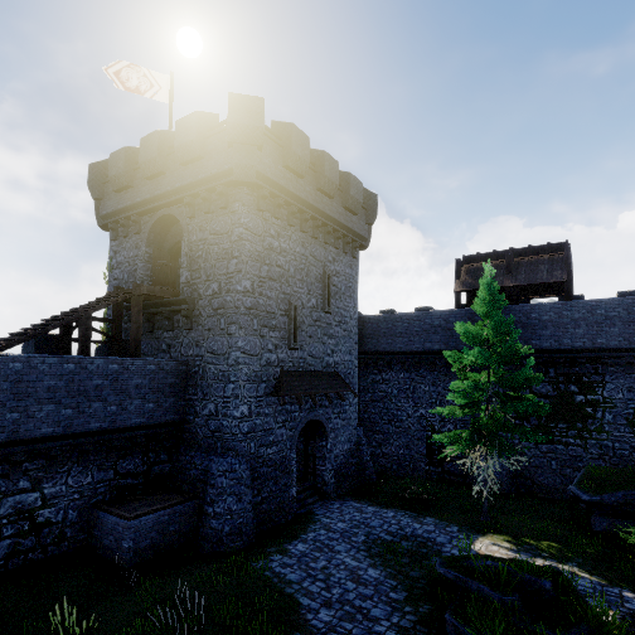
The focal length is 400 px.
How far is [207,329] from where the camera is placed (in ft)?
55.3

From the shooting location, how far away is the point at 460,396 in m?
15.8

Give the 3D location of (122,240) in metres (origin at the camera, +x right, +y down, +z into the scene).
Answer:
(-9.94, -3.89, 21.08)

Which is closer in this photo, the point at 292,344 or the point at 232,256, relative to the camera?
the point at 232,256

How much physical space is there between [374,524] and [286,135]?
1679 cm

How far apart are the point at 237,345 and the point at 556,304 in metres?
17.2

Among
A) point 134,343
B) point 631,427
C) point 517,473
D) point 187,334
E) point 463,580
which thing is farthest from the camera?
point 517,473

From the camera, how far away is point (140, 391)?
1540 centimetres

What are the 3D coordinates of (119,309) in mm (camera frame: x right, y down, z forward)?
(-8533, -305, 17514)

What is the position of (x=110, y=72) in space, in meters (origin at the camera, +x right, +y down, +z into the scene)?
(-9.50, -11.15, 19.56)

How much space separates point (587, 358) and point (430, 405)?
8.96 m

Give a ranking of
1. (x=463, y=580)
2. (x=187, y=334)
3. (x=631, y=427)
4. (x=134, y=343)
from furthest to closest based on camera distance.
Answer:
(x=631, y=427), (x=187, y=334), (x=134, y=343), (x=463, y=580)

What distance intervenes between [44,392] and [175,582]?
281 inches

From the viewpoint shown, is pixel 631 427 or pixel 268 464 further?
pixel 631 427

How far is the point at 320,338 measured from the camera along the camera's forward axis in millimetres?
20446

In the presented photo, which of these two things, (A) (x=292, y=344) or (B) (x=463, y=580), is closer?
(B) (x=463, y=580)

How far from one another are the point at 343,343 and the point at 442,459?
1000 centimetres

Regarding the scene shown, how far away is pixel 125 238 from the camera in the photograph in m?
21.0

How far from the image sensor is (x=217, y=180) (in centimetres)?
1694

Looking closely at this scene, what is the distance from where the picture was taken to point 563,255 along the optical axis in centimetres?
2356

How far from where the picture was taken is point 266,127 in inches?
678

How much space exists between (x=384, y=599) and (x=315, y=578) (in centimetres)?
213

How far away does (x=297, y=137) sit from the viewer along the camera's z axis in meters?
18.1
